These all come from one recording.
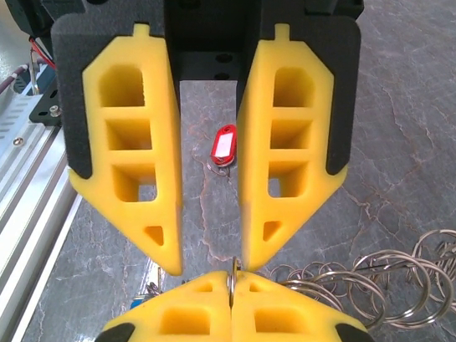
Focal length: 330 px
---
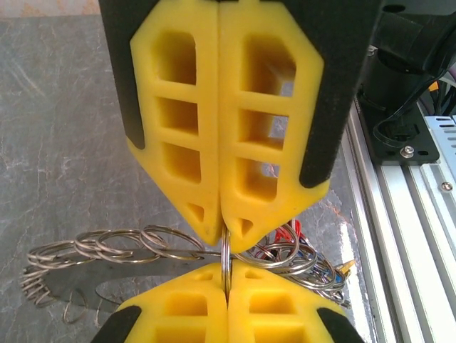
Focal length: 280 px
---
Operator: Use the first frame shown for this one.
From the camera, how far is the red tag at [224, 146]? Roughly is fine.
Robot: 301 millimetres
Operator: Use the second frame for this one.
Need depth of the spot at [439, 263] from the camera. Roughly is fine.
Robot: 252 millimetres
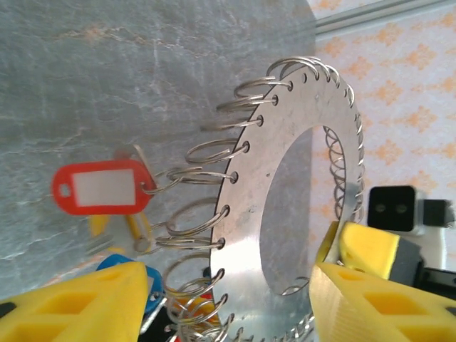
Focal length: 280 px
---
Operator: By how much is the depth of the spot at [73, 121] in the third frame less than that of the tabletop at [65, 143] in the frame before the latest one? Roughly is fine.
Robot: 167 millimetres
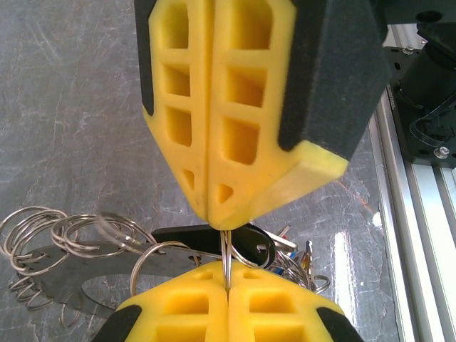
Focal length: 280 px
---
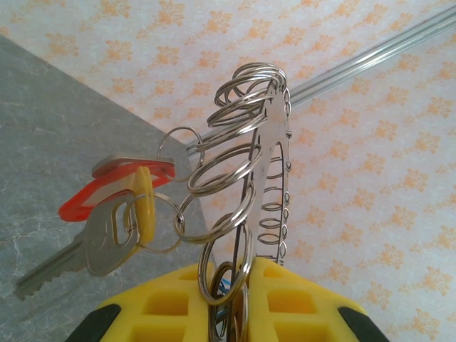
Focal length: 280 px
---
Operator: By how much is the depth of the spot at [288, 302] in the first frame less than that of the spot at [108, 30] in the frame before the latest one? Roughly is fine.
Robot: 353 millimetres
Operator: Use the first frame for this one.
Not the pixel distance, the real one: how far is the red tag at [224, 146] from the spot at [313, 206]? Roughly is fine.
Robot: 216 millimetres
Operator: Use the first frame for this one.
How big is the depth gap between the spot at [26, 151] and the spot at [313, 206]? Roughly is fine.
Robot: 254 millimetres
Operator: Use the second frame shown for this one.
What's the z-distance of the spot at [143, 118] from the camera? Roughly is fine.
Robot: 66 millimetres
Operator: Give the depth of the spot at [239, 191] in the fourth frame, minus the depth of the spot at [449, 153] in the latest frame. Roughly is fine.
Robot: -567 millimetres
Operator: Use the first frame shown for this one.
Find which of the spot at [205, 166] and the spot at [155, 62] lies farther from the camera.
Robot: the spot at [205, 166]
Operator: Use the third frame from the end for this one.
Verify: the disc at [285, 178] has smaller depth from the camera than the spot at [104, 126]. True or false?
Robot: false
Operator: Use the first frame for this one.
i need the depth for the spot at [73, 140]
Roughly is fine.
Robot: 81 millimetres
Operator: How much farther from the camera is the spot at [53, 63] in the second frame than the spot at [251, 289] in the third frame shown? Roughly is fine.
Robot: 343 millimetres
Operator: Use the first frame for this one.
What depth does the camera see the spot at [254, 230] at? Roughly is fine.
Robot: 88 millimetres
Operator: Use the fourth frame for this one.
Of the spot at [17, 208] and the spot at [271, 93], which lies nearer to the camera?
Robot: the spot at [271, 93]
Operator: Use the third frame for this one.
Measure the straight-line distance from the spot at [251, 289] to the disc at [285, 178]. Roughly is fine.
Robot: 422 millimetres
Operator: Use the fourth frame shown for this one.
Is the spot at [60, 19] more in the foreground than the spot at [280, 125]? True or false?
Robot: false
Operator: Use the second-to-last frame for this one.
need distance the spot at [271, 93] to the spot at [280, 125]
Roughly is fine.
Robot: 6 millimetres
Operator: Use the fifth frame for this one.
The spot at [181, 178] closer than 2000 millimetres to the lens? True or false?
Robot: true
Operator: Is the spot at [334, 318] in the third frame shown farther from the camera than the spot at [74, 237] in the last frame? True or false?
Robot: false
